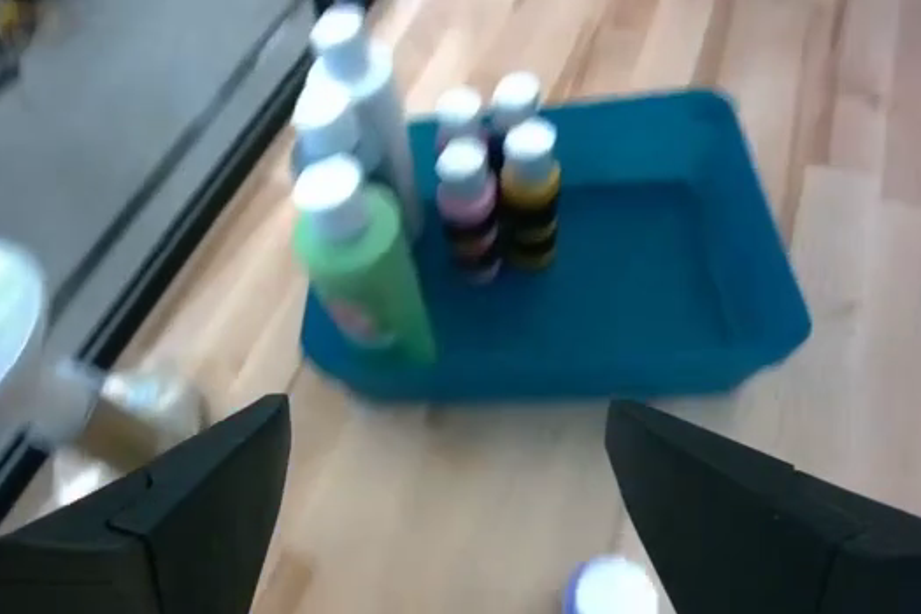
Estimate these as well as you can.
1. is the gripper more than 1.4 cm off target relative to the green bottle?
Yep
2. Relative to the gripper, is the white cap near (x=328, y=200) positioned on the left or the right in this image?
Left
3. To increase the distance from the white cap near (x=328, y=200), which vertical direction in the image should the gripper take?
Down
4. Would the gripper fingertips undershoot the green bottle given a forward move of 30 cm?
Nope
